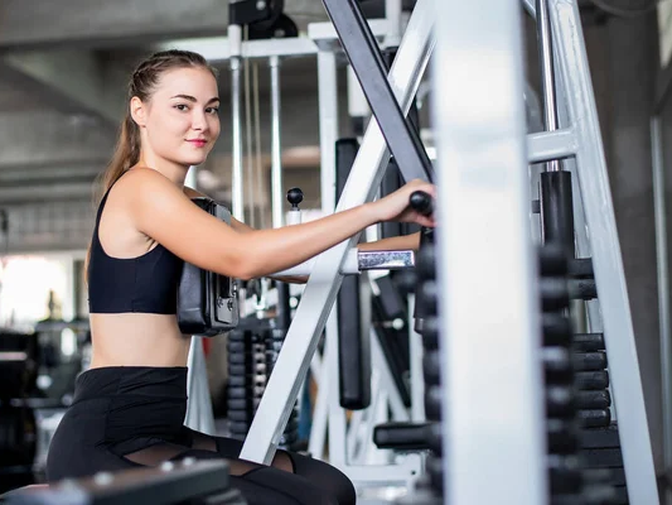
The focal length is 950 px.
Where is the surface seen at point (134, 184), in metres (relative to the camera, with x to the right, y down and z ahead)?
(-0.32, -0.11, 1.50)

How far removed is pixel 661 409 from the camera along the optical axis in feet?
17.8

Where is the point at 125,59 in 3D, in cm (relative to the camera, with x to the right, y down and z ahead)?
(-202, -185, 907)

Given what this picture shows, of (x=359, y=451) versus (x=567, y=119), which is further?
(x=359, y=451)

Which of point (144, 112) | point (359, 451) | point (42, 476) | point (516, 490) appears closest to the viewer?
point (516, 490)

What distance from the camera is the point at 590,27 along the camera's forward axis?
612 cm

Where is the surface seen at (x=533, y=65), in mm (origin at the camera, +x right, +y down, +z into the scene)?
(1231, -1164, 5885)

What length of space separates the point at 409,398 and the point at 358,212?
9.76 ft

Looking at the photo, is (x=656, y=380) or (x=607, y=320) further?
(x=656, y=380)

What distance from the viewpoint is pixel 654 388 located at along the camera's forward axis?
5450 millimetres

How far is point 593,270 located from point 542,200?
16cm

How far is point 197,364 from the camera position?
2.37m

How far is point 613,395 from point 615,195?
4535 mm

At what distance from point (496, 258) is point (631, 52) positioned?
5.30 m

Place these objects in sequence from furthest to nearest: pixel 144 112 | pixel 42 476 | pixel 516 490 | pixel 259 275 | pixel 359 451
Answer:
pixel 42 476, pixel 359 451, pixel 144 112, pixel 259 275, pixel 516 490

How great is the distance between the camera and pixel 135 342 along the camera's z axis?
59.1 inches

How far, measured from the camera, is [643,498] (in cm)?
138

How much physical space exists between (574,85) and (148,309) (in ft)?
2.52

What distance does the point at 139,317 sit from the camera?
1.50m

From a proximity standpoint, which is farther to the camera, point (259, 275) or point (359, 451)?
point (359, 451)

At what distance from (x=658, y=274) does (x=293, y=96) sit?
529cm

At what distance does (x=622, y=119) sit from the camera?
572 centimetres

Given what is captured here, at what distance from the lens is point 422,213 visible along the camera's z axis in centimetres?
121
